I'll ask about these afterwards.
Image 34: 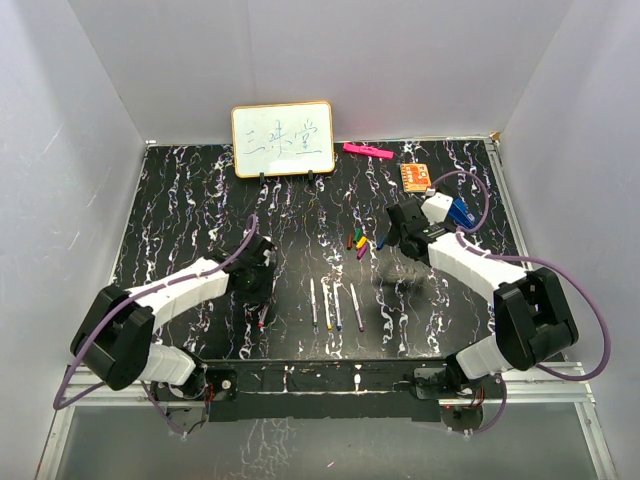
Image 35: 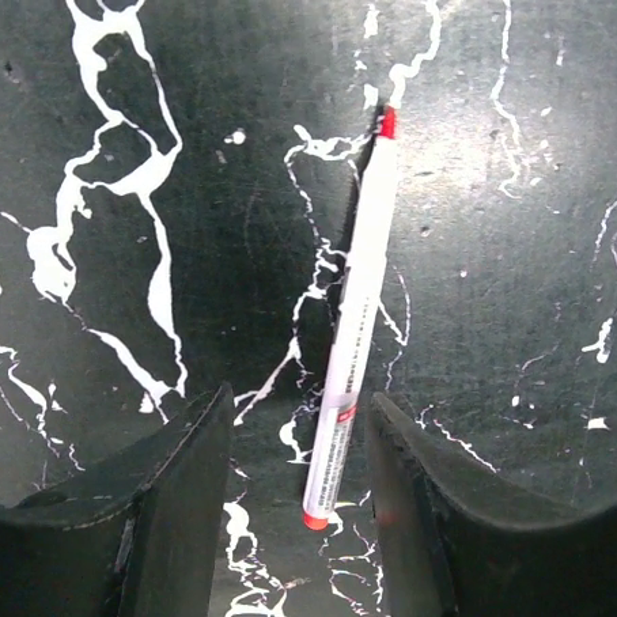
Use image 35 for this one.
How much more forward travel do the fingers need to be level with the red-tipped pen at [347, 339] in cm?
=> 0.9 cm forward.
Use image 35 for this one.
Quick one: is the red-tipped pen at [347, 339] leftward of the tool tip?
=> No
